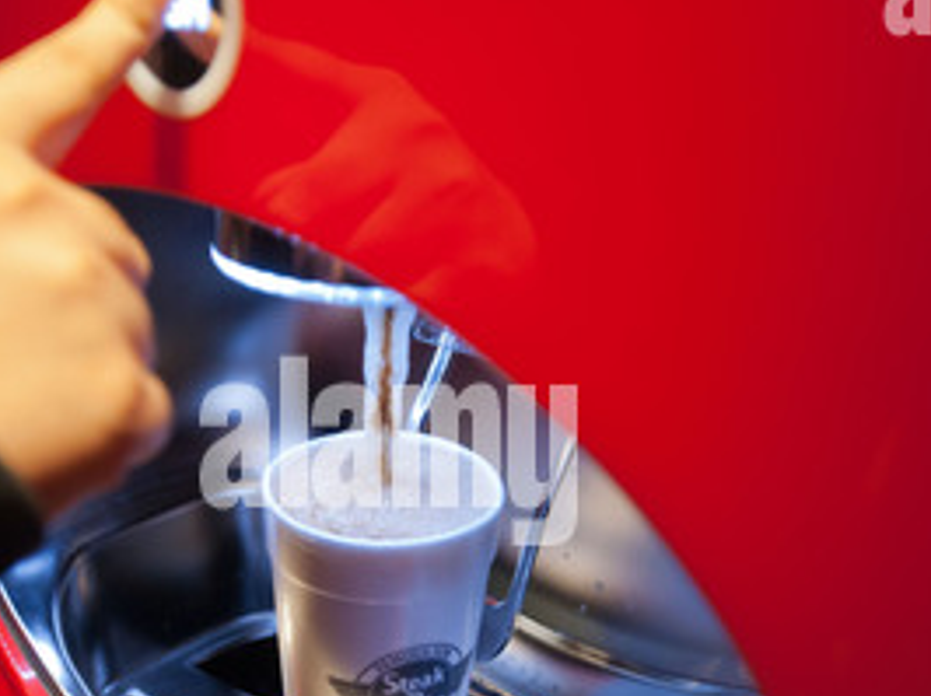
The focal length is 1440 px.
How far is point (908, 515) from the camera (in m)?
0.404
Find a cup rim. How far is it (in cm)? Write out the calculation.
Pixel: (390, 540)
Edge pixels: (264, 498), (505, 494)
Apparent size = sqrt((505 - 264)^2 + (498 - 494)^2) = 241 px
Real size ≈ 8.6 cm
Distance = focal length * real size / apparent size = 1440 * 8.6 / 241 = 51.4 cm
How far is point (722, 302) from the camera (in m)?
0.407
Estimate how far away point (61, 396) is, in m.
0.404
